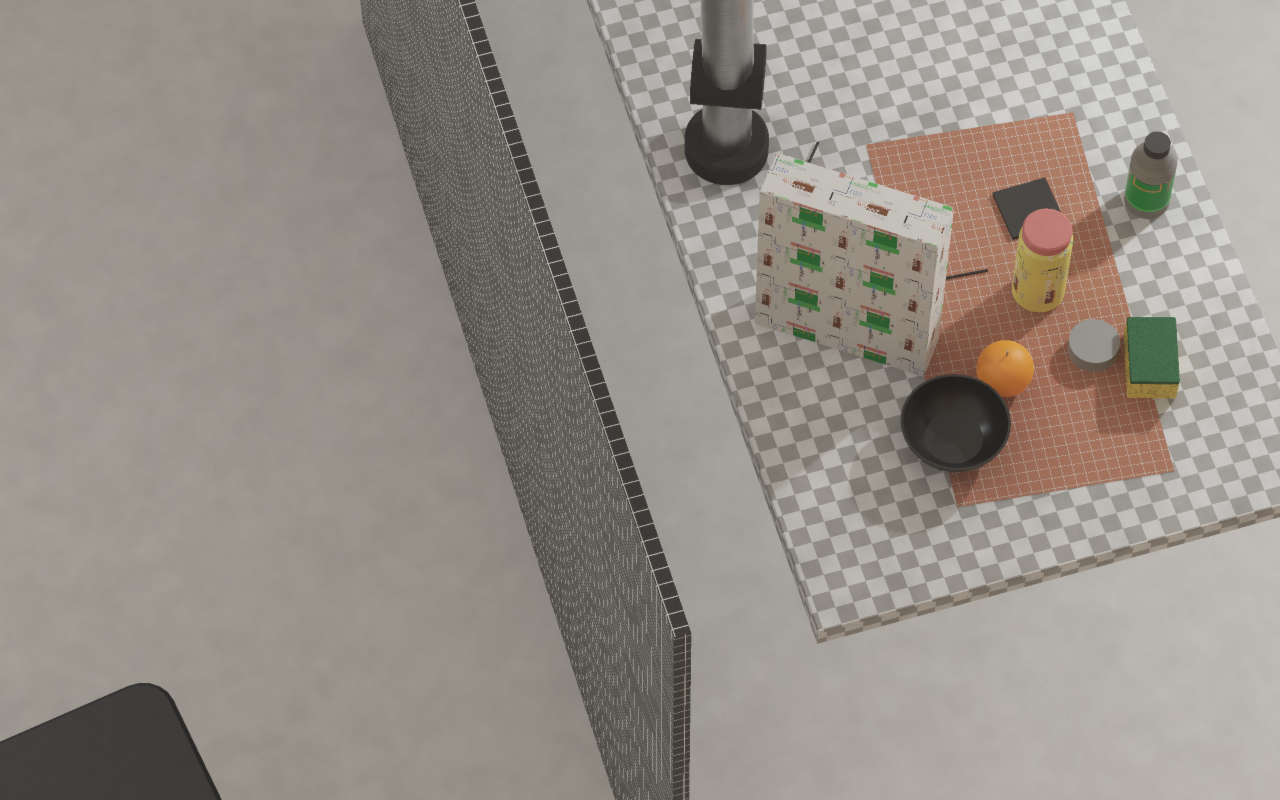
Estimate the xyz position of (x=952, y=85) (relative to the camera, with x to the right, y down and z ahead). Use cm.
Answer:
(37.3, -37.5, 490.8)

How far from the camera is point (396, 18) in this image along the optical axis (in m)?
5.542

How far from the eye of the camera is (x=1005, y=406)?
15.228ft

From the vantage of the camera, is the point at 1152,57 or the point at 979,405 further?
the point at 1152,57

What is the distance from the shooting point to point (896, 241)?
4.484 metres

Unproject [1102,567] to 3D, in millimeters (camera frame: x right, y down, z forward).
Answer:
(625, 226, 5559)

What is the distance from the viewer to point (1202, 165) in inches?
231.43

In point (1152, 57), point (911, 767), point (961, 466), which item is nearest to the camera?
point (961, 466)

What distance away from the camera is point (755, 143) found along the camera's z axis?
4.827 m

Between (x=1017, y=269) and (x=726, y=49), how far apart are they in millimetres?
433

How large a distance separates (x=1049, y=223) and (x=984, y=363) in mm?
174

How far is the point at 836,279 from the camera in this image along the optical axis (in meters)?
4.597

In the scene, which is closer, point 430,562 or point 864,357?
point 864,357

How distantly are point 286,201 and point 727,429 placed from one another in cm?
72.7

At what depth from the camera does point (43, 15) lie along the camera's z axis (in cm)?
601.8

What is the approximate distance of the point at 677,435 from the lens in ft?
18.582

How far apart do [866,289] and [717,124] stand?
12.14 inches
